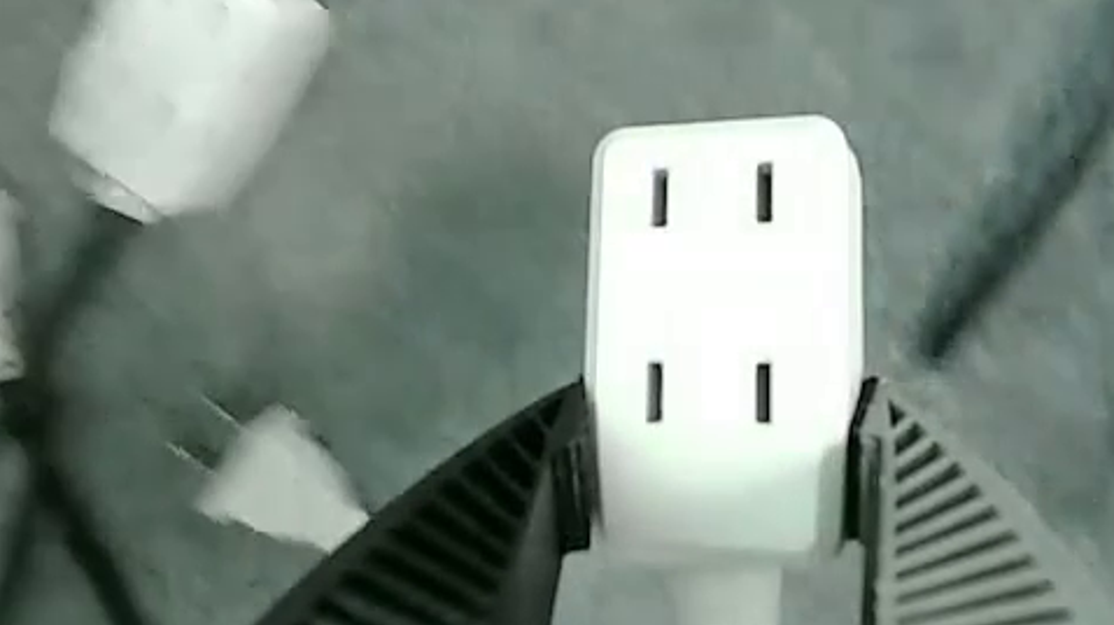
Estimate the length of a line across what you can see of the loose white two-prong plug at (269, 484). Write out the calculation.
True span ~ 2.4 cm
Edge pixels: (255, 531), (291, 412)
Apparent span = sqrt((291 - 255)**2 + (531 - 412)**2) = 124 px
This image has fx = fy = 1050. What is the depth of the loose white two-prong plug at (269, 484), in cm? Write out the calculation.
Distance = focal length * true span / apparent span = 1050 * 2.4 / 124 = 20.3 cm
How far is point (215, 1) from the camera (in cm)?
19.2
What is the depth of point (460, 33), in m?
0.202
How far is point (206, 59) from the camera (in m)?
0.193
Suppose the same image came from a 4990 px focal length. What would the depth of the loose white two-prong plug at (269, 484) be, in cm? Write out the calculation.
Distance = focal length * true span / apparent span = 4990 * 2.4 / 124 = 96.6 cm
